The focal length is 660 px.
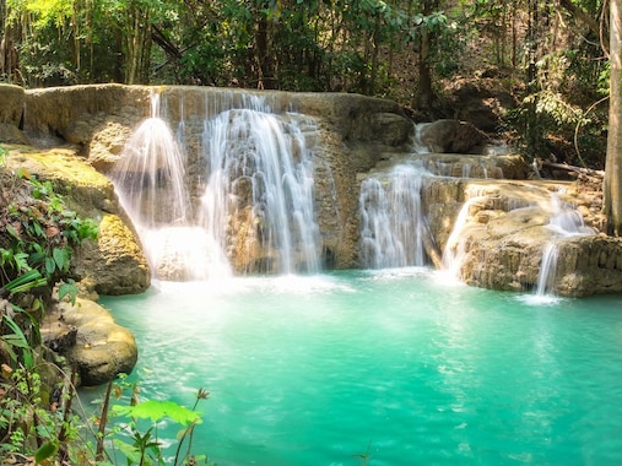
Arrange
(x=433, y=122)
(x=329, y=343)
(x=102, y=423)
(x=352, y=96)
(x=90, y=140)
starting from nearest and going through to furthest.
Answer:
(x=102, y=423)
(x=329, y=343)
(x=90, y=140)
(x=352, y=96)
(x=433, y=122)

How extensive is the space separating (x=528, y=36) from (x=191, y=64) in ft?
25.4

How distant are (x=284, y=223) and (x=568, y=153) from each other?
7597 mm

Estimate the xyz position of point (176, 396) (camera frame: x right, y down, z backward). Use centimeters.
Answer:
(-109, 132, -532)

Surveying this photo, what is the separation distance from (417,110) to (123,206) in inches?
343

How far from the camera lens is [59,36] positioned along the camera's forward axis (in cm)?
1513

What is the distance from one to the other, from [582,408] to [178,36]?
14.4 m

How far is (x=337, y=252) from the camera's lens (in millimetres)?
11357

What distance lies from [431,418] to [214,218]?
6523mm

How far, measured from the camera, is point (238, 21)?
13.5 metres

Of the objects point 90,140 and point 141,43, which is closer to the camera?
point 90,140

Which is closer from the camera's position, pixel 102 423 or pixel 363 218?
pixel 102 423

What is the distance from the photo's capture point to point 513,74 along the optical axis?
17.4 m

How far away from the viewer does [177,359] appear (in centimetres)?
619

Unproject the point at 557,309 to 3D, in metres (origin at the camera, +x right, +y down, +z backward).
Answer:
(3.20, 1.00, -8.61)

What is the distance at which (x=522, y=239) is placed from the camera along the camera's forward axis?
959 cm

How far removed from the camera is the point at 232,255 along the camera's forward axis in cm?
1065

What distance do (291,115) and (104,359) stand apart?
24.7ft

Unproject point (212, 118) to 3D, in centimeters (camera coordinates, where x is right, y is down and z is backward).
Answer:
(-171, -200, -1147)

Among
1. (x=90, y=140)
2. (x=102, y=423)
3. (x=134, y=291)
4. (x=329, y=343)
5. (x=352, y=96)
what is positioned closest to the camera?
(x=102, y=423)

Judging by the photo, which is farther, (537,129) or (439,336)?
(537,129)

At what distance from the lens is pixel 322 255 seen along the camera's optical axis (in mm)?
11198

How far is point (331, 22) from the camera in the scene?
51.9 feet
